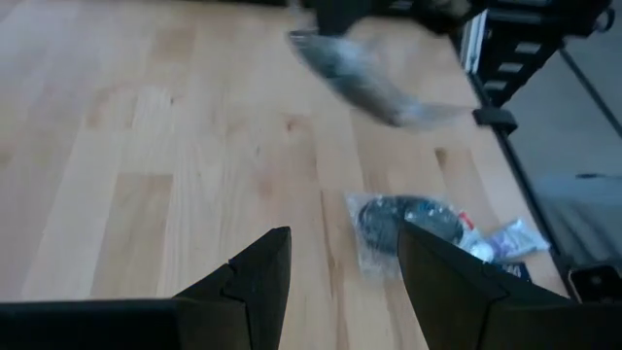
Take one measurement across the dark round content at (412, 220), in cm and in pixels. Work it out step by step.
Real size ≈ 9.1 cm
Edge pixels: (360, 231), (454, 212)
Size in the image = sqrt((454 - 360)^2 + (231 - 212)^2) = 96 px
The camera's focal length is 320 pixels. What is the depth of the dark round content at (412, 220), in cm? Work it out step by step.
Depth = focal length * real size / size in the image = 320 * 9.1 / 96 = 30.3 cm
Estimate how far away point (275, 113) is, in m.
0.35
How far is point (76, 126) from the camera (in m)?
0.31
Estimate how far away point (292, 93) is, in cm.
37.4
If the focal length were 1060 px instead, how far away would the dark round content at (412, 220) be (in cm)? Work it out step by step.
Depth = focal length * real size / size in the image = 1060 * 9.1 / 96 = 100.5 cm
